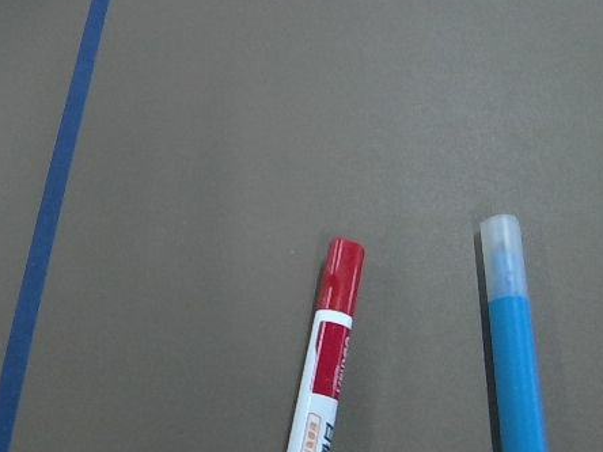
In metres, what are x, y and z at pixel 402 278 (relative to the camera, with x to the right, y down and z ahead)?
(0.042, 0.022, 0.268)

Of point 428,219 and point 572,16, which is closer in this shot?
point 428,219

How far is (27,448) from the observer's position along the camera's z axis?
239 millimetres

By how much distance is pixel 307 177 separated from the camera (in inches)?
11.37

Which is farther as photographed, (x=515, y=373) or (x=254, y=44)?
(x=254, y=44)

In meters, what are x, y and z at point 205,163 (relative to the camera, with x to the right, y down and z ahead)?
(-0.045, -0.029, 0.293)

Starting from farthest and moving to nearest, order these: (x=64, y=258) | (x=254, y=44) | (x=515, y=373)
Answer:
(x=254, y=44) → (x=64, y=258) → (x=515, y=373)

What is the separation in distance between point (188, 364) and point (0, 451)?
80 mm

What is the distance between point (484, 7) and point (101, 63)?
0.650 ft

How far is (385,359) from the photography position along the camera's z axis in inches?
9.99

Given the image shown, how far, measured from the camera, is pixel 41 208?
0.28 metres

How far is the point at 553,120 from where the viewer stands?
0.30 m

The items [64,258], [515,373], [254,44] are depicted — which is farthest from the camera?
[254,44]

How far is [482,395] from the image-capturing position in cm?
24.8

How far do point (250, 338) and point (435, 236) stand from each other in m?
0.09

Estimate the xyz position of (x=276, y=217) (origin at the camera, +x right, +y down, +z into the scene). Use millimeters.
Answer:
(-11, -4, 280)

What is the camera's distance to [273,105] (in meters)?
0.31

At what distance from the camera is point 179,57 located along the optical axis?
0.32 meters

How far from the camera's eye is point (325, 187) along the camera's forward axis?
0.29 meters

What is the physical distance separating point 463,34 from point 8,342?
258mm

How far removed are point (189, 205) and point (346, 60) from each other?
0.11m

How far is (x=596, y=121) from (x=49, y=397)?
0.880 feet

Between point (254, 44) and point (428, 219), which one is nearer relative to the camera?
point (428, 219)
